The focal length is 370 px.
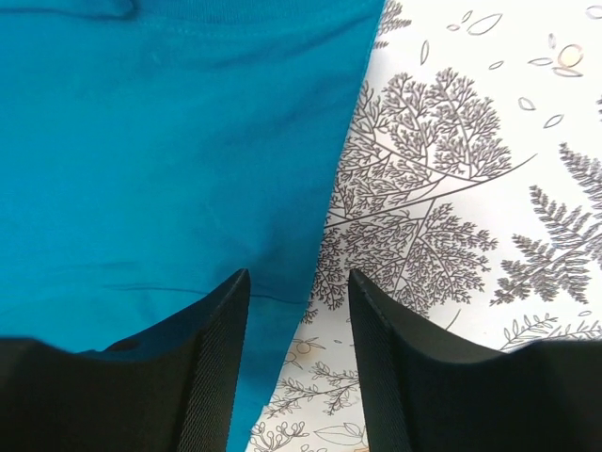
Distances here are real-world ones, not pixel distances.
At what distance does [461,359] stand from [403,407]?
0.01 meters

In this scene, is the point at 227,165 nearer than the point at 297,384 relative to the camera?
Yes

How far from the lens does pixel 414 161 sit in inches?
5.62

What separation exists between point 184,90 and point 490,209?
12.8 centimetres

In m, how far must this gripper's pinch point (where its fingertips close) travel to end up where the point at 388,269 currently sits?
0.04

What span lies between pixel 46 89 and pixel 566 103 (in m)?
0.20

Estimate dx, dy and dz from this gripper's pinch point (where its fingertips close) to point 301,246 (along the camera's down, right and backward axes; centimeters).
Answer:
(-1.2, 0.1, -0.9)

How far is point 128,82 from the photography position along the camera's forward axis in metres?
0.14

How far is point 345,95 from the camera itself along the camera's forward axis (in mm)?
135

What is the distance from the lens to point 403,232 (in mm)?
154

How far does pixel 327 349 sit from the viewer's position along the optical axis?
0.18 meters

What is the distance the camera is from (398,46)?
0.13 metres

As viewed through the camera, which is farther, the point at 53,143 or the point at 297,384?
the point at 297,384

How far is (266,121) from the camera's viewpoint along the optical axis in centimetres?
14.0

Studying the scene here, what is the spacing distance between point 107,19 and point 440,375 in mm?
152

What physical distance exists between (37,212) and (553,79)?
0.21 meters

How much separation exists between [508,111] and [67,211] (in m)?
0.18

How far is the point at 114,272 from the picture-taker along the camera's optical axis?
0.551 feet

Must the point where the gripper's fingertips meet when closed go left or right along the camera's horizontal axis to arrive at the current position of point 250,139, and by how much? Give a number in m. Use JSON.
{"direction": "left", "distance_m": 0.018}

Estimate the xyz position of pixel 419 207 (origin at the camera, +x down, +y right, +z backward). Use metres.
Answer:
(-0.009, 0.048, -0.150)

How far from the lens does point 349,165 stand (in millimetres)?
145

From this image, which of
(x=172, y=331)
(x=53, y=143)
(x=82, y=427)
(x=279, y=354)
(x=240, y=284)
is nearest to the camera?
(x=82, y=427)

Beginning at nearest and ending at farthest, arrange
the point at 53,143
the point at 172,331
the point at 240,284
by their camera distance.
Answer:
the point at 172,331 < the point at 240,284 < the point at 53,143

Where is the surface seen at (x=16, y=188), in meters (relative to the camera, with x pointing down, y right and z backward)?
(-0.018, -0.122, -0.156)

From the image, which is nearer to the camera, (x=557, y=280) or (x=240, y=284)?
(x=240, y=284)

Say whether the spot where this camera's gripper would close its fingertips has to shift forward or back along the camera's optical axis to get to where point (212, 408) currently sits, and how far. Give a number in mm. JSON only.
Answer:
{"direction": "back", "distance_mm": 59}

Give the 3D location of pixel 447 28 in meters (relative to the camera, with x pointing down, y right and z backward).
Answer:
(-0.069, 0.050, -0.126)
